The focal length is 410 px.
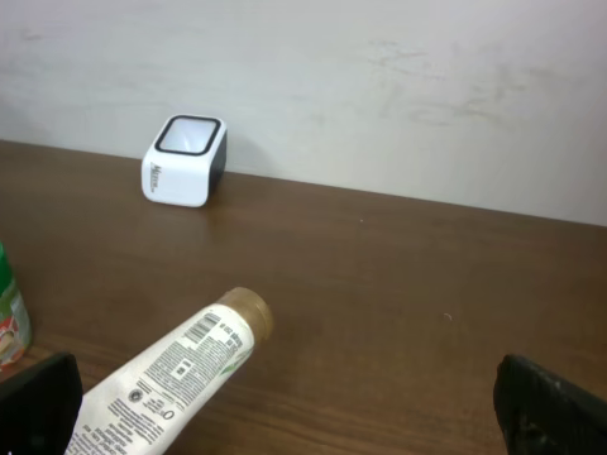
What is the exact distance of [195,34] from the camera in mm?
564

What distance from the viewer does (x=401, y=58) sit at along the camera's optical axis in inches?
21.24

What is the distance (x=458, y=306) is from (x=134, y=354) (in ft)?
0.97

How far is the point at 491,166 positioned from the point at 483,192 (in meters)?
0.04

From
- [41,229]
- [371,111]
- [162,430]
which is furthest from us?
[371,111]

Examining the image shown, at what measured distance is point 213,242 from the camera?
467 mm

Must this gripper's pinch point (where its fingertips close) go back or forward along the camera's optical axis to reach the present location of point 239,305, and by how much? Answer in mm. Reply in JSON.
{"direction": "forward", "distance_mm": 212}

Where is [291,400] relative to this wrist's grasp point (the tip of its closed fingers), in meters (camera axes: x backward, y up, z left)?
(-0.197, -0.088, 0.004)

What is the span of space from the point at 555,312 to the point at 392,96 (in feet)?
1.07

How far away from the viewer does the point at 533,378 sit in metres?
0.08

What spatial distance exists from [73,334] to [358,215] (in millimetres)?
365

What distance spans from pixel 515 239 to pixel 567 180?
0.13 m

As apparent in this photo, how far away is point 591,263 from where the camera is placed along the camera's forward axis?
505mm

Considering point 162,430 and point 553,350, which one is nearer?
point 162,430

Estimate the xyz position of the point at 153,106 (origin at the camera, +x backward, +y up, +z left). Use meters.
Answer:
(-0.621, 0.187, 0.232)

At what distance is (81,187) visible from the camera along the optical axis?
556 mm

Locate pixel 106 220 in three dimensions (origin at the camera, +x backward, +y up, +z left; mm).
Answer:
(-484, 8, 238)

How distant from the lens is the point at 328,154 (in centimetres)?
61.5

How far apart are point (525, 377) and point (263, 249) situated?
0.39m

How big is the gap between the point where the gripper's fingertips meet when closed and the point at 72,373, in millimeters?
48

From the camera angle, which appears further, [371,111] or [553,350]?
[371,111]

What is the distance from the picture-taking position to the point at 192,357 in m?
0.26

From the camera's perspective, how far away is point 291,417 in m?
0.28

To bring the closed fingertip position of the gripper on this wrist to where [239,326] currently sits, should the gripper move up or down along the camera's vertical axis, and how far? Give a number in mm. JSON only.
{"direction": "down", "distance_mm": 36}

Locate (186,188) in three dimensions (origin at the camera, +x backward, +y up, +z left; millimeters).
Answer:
(-518, 49, 150)

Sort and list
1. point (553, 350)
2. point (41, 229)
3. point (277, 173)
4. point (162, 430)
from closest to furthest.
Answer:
point (162, 430)
point (553, 350)
point (41, 229)
point (277, 173)

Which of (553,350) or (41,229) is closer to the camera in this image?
(553,350)
